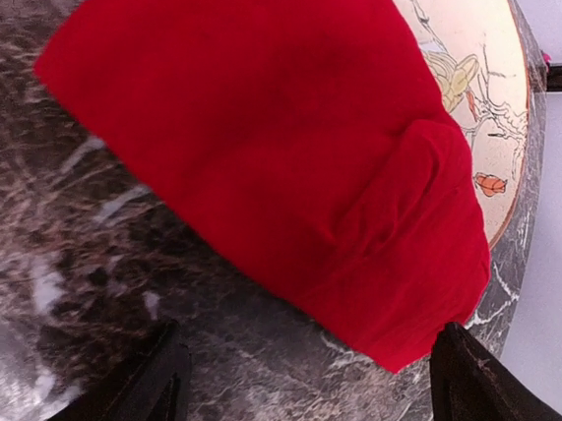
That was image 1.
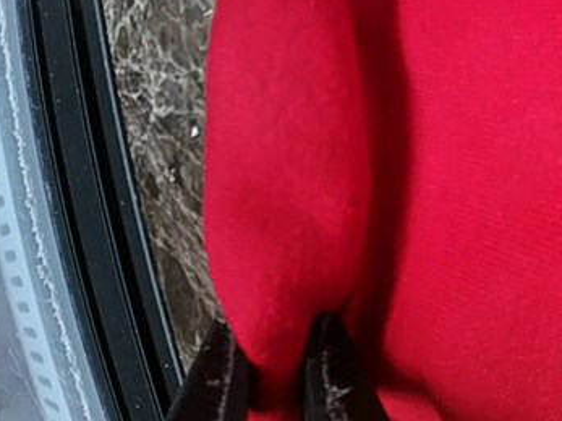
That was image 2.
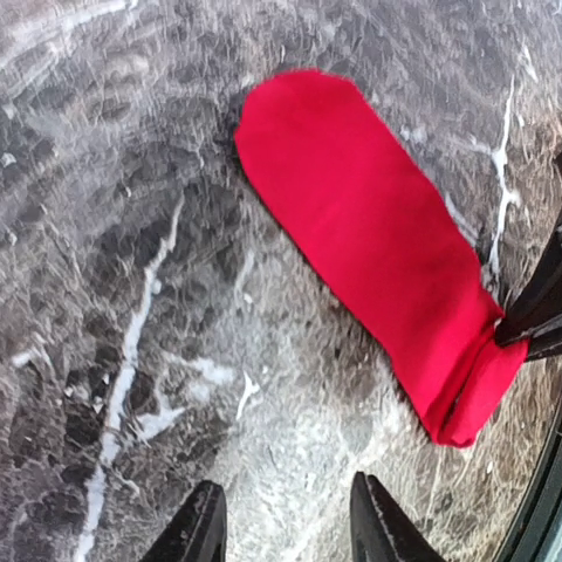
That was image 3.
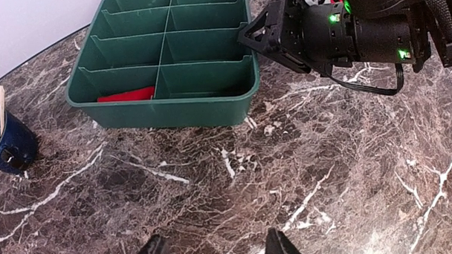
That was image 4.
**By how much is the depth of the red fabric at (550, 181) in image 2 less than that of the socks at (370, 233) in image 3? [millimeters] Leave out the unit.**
117

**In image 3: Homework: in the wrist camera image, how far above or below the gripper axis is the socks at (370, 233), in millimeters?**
33 up

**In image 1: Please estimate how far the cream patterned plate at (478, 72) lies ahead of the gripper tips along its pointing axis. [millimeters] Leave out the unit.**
140

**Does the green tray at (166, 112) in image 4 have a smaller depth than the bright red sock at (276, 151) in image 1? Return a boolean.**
False

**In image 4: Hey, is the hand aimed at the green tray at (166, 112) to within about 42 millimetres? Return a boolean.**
False

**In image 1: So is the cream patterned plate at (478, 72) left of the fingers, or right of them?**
right

